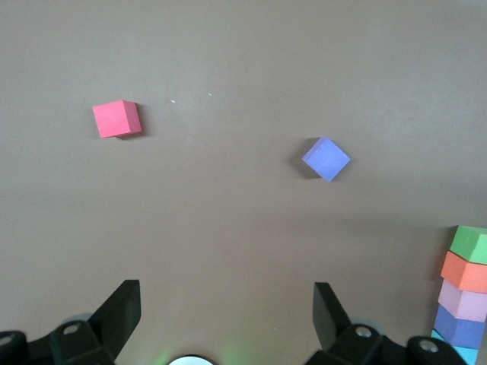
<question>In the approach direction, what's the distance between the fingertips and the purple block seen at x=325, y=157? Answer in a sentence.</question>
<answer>The fingertips would draw even with the purple block seen at x=325, y=157 after a forward move of 39.3 cm.</answer>
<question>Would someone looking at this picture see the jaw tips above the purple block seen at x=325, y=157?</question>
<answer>No.</answer>
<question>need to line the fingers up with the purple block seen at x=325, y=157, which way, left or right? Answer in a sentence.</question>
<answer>The purple block seen at x=325, y=157 lies to the gripper's right.</answer>
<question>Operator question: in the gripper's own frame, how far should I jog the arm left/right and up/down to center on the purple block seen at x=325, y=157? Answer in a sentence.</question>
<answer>To center the purple block seen at x=325, y=157 on the tool axis, the gripper moves 15.7 cm to the right and 8.0 cm up.</answer>
